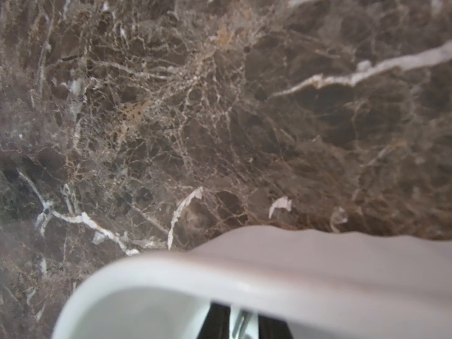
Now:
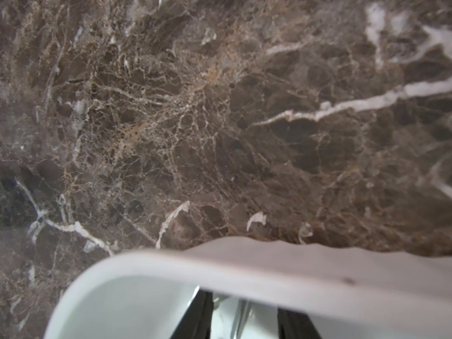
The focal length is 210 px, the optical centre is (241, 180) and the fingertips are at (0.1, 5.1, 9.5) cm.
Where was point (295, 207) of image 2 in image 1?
[326, 190]
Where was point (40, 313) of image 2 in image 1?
[55, 304]
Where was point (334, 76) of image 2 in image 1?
[375, 28]
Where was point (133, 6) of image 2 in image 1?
out of view
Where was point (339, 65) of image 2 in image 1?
[382, 13]
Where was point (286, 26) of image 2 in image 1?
out of view
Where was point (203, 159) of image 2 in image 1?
[216, 139]
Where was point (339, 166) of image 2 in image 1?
[381, 140]
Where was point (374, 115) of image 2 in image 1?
[427, 74]
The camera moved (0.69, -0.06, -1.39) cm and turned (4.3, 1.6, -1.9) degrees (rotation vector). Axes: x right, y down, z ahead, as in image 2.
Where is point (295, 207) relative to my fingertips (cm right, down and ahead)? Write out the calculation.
Match in image 1: (326, 190)
Lens distortion: small
Corrected for the turn = (326, 190) rotated by (-4.3, -1.6, 1.9) degrees = (319, 208)
Shift in x = 319 - 295 = 24 px
Pixels from centre = 319 - 241 = 78 px
Depth = (focal length * move right - pixels from centre * move ahead) / shift = (210 * 0.69 - 78 * (-1.39)) / 24 = (144.9 - (-108.42)) / 24 = 253.32 / 24 = 10.6 cm
Right of the camera = (x - centre x) * depth / focal length = (295 - 241) * 10.6 / 210 = 2.7 cm
Down from the camera = (y - centre y) * depth / focal length = (207 - 180) * 10.6 / 210 = 1.4 cm
From the fingertips = (right, down, depth) - fingertips = (2.7, 1.4, 10.6) - (0.1, 5.1, 9.5) = (2.6, -3.7, 1.1) cm
Would the fingertips close on that exact spot? no
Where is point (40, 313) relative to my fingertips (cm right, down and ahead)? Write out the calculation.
Match in image 1: (55, 304)
Lens distortion: small, but non-square pixels can throw off triangulation
Depth ~ 17.3 cm
Right of the camera ~ -16.6 cm
Down from the camera ~ 10.2 cm
From the fingertips = (right, down, depth) - fingertips = (-16.6, 10.2, 17.3) - (0.1, 5.1, 9.5) = (-16.7, 5.1, 7.8) cm
Would the fingertips close on that exact spot? no
